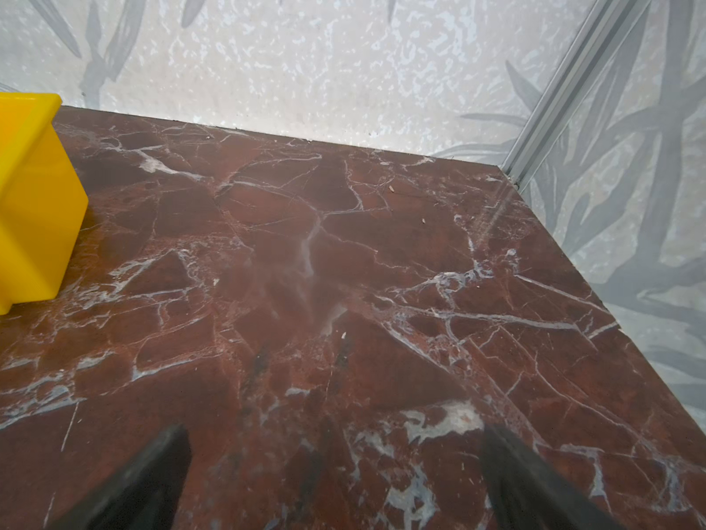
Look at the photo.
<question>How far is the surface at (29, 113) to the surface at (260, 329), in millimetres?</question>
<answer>213 mm.</answer>
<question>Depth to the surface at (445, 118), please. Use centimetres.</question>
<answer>45.2 cm.</answer>
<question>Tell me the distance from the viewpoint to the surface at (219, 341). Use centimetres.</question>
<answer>19.4 cm.</answer>
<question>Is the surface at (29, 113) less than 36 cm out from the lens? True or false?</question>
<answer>True.</answer>
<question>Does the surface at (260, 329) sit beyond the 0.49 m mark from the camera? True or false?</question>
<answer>False.</answer>
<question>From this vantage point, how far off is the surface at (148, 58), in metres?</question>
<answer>0.357 m.</answer>
